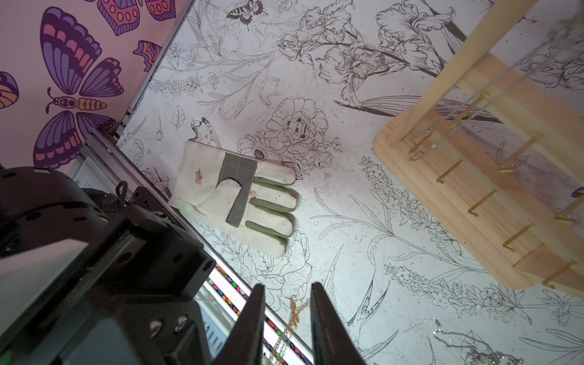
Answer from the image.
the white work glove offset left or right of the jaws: 108 mm left
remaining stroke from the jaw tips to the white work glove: 268 mm
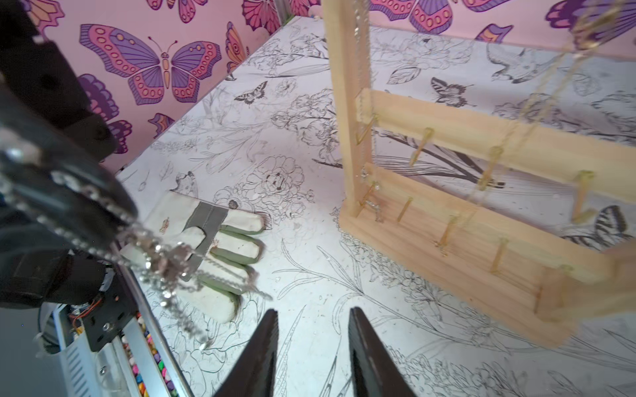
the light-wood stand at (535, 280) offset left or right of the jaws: 227 mm right
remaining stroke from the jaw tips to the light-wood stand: 107 mm
